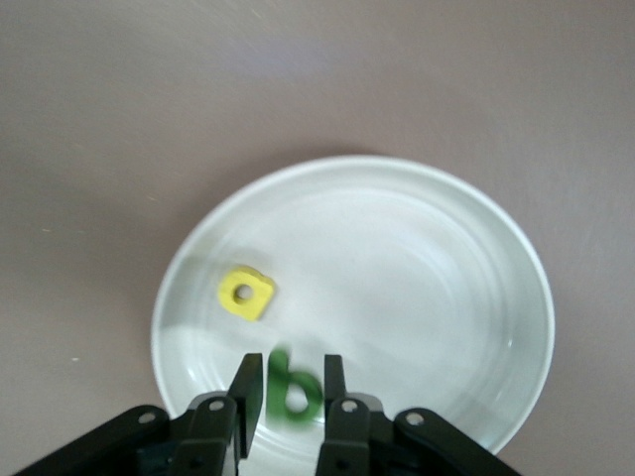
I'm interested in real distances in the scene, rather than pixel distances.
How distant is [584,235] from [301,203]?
0.494 feet

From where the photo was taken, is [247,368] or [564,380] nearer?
[247,368]

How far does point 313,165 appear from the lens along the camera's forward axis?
0.163 m

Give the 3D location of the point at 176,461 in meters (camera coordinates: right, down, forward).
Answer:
(-0.033, 0.052, 0.088)

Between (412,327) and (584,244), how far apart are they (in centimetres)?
10.2

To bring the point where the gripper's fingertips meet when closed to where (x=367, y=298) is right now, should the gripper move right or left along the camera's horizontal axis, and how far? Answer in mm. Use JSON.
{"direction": "right", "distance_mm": 36}

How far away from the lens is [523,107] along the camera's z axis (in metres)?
0.182

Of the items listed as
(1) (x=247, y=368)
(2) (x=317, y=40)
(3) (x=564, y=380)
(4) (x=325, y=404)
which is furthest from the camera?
(3) (x=564, y=380)

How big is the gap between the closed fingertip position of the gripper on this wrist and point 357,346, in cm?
5.5

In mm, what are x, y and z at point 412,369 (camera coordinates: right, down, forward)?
(51, 72, 213)

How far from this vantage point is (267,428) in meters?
0.220

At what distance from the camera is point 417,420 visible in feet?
0.353

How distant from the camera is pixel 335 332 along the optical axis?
20.6 cm

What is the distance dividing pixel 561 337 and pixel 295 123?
7.45 inches

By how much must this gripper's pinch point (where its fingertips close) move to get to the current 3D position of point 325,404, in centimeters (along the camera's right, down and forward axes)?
(1.3, -0.6, -3.9)

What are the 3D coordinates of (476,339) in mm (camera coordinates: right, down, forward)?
(85, 54, 206)

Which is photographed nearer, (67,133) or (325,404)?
(325,404)

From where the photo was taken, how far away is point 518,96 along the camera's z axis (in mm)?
181

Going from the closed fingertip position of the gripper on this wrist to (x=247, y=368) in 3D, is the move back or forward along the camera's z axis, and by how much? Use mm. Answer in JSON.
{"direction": "back", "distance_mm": 19}

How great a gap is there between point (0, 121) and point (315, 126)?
0.482 ft

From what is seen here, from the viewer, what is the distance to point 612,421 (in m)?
0.233

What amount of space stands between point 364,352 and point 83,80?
0.630 feet

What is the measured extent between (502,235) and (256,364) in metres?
0.124

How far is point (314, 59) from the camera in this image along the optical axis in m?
0.174

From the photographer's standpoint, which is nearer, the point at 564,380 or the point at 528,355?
the point at 528,355

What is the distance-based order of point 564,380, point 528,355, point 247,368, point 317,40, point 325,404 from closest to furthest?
point 325,404, point 247,368, point 317,40, point 528,355, point 564,380

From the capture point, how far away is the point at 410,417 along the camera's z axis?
110 mm
